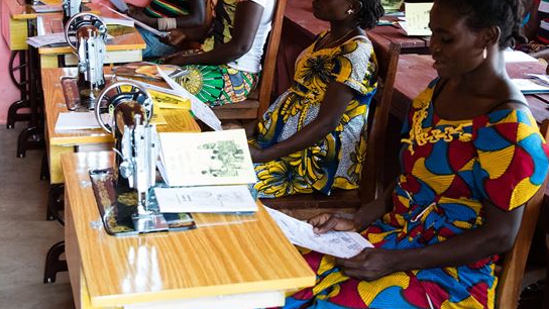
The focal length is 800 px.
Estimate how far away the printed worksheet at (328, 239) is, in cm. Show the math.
Edges: (269, 215), (372, 245)
Physical span ≈ 26.3 cm
Apparent span = √((372 - 269)² + (245 - 215)²) = 107 px
Depth = focal length × physical span / apparent span = 800 × 26.3 / 107 = 196.6 cm
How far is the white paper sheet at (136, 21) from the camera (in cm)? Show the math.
Edges: (105, 7), (167, 35)
Physical span ≈ 35.1 cm
Apparent span = √((167 - 105)² + (35 - 7)²) = 68 px
Depth = focal length × physical span / apparent span = 800 × 35.1 / 68 = 412.9 cm
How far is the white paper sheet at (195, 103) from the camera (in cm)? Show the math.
Edges: (158, 75), (222, 126)
Physical span ≈ 25.3 cm
Apparent span = √((222 - 158)² + (126 - 75)²) = 82 px
Depth = focal length × physical span / apparent span = 800 × 25.3 / 82 = 246.8 cm
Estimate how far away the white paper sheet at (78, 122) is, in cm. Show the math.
Edges: (54, 126), (101, 126)
Physical span ≈ 13.7 cm
Apparent span = 101 - 54 = 47 px
Depth = focal length × physical span / apparent span = 800 × 13.7 / 47 = 233.2 cm
